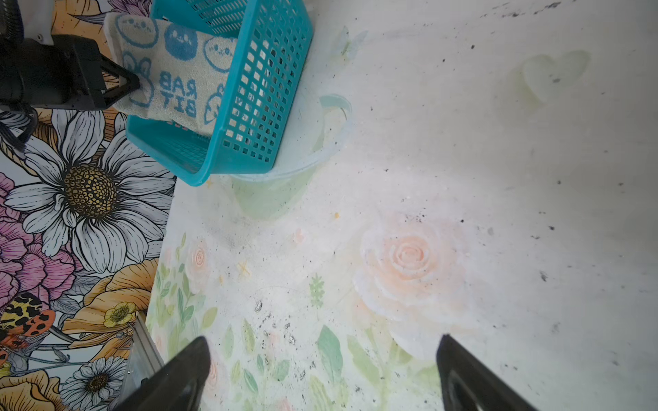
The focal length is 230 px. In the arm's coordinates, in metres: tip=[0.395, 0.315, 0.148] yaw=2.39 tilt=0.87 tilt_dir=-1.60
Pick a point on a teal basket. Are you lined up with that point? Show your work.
Teal basket: pixel (270, 26)
Where the gripper would land if it went straight down: (415, 298)
Offset right in the picture ~ -0.107 m
Offset up in the picture ~ 0.253 m
Picture right, in the arm's axes = (cos(yaw), sin(yaw)) = (cos(2.39), sin(2.39)) = (-0.731, 0.683)
Picture up, in the arm's axes = (-sin(yaw), cos(yaw)) = (-0.683, -0.731)
Move = offset right * picture right + offset up * picture up = -0.107 * (-0.731, 0.683) + 0.253 * (-0.683, -0.731) = (-0.095, -0.258) m
Target = tip + move = (0.395, 0.315) + (-0.095, -0.258) = (0.300, 0.057) m
Length of the move = sqrt((-0.095)**2 + (-0.258)**2) = 0.275 m
Lined up (within 0.02 m)? 0.275 >= 0.02, so no
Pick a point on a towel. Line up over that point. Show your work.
Towel: pixel (179, 60)
Where the gripper would land if it went straight down: (415, 298)
Offset right in the picture ~ -0.273 m
Offset up in the picture ~ 0.286 m
Picture right, in the arm's axes = (cos(yaw), sin(yaw)) = (cos(2.39), sin(2.39)) = (-0.731, 0.683)
Picture up, in the arm's axes = (-sin(yaw), cos(yaw)) = (-0.683, -0.731)
Move = offset right * picture right + offset up * picture up = -0.273 * (-0.731, 0.683) + 0.286 * (-0.683, -0.731) = (0.004, -0.396) m
Target = tip + move = (0.395, 0.315) + (0.004, -0.396) = (0.399, -0.081) m
Length of the move = sqrt(0.004**2 + (-0.396)**2) = 0.396 m
Lined up before moving (within 0.02 m)? 0.396 >= 0.02, so no
